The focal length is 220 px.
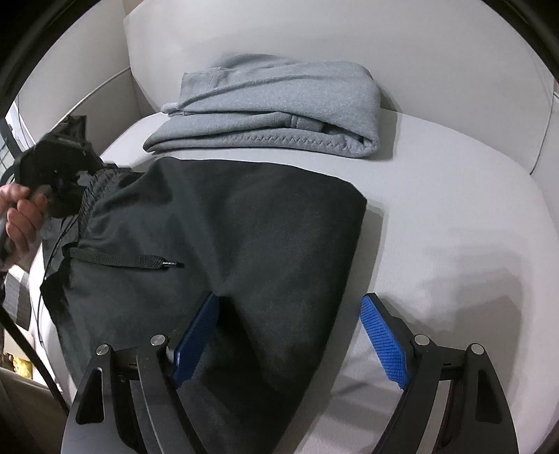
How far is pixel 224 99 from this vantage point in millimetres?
233

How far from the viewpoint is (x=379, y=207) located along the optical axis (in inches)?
6.29

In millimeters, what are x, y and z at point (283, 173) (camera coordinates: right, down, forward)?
(0, -48, 152)

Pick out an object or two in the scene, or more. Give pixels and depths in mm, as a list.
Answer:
- drawstring [126,260]: 138 mm
- light grey seat cushion [454,227]: 140 mm
- folded grey garment [273,111]: 207 mm

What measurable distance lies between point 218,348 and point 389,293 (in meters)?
0.11

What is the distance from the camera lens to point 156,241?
0.14m

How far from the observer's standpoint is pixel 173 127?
0.818 feet

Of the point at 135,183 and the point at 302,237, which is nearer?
the point at 302,237

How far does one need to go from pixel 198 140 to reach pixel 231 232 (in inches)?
6.90

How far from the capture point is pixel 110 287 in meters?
0.12

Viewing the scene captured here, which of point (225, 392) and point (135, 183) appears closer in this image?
point (225, 392)

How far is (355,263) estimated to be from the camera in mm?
138

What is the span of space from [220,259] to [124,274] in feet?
0.28

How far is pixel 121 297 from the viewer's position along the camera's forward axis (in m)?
0.12

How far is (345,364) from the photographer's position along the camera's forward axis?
0.343ft

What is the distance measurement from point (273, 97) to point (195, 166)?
4.81 inches

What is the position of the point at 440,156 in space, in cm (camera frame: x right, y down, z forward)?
(18.3, -9.5, 18.9)

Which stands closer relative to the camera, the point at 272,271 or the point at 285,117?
the point at 272,271
